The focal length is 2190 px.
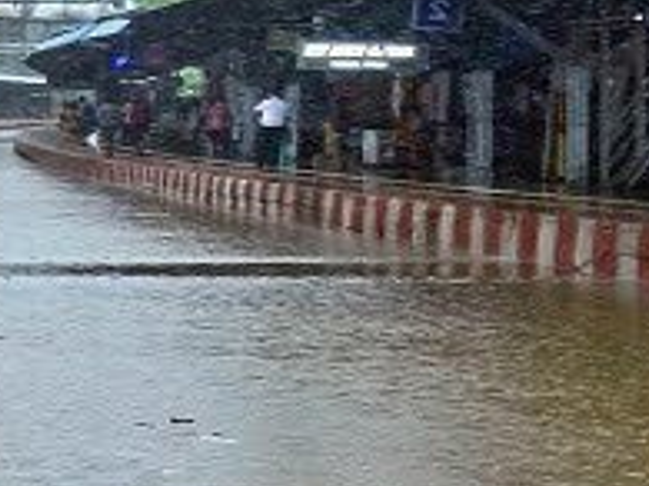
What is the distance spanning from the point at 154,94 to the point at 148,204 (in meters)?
28.1

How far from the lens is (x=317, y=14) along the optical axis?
3340cm

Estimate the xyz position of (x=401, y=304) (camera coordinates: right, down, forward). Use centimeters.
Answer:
(52, 42, 1527)

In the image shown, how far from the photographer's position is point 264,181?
95.0ft

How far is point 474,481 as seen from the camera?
8017 mm

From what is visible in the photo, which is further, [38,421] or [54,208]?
[54,208]

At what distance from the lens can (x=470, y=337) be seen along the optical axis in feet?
43.2

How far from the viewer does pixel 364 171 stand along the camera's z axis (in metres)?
35.6

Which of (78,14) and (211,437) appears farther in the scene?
(78,14)

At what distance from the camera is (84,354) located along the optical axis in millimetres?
11713

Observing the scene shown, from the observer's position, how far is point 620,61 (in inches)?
1101

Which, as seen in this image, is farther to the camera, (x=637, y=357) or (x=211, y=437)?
(x=637, y=357)

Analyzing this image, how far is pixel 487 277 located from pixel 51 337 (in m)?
6.15

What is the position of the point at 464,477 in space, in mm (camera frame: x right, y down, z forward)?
(502, 851, 8085)

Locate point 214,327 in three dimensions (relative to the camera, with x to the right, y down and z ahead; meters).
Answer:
(-0.66, 0.51, 13.23)

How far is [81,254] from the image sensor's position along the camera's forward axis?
64.2ft

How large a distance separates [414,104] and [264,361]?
81.4 feet

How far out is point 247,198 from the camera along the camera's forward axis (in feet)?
95.6

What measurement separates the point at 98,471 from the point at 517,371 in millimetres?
3877

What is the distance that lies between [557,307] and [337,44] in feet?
48.6

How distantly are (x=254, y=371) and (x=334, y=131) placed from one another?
27.3 meters

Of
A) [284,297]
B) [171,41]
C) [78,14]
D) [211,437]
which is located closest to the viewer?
[211,437]

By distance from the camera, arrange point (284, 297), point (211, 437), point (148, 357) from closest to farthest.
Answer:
point (211, 437) < point (148, 357) < point (284, 297)
